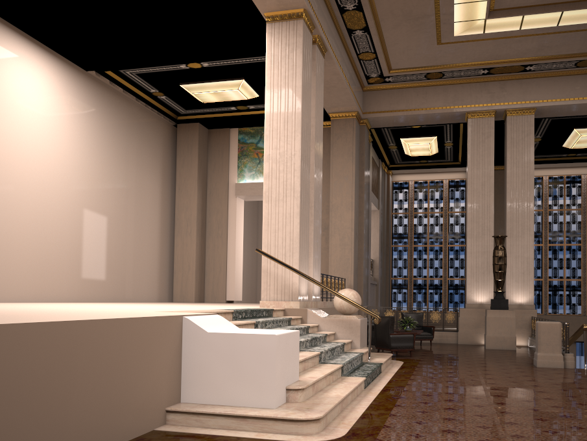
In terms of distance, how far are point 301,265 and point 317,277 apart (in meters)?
1.28

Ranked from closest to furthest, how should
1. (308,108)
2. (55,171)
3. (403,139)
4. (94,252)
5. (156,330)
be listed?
(156,330) → (308,108) → (55,171) → (94,252) → (403,139)

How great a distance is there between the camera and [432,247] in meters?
23.0

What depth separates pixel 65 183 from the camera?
507 inches

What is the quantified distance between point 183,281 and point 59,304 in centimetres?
735

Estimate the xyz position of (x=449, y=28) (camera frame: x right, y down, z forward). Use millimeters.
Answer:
(3535, -4315, 13426)

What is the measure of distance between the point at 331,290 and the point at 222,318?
3.49 m

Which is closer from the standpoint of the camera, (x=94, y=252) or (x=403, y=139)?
(x=94, y=252)

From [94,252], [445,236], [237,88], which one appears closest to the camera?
[94,252]

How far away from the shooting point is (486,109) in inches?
622

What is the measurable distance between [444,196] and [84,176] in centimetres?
1457

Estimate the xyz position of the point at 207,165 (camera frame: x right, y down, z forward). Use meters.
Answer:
(-2.67, -1.67, 18.01)

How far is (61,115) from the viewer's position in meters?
12.9

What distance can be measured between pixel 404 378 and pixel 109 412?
5106mm

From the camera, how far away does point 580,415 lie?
5627 millimetres

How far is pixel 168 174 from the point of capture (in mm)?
17454

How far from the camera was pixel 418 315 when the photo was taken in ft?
48.4

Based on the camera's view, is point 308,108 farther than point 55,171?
No

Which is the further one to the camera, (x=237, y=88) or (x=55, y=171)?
(x=237, y=88)

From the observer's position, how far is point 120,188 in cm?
1493

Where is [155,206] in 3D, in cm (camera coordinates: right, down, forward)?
(-397, -38, 1662)

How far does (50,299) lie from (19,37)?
5.29 metres

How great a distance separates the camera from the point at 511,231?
15338mm
